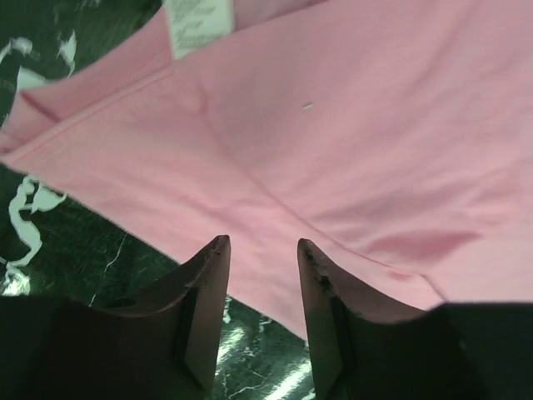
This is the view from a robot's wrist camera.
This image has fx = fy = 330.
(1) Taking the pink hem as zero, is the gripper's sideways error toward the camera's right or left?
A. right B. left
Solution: B. left
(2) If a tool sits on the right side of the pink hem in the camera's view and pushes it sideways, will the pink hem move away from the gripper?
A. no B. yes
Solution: A. no
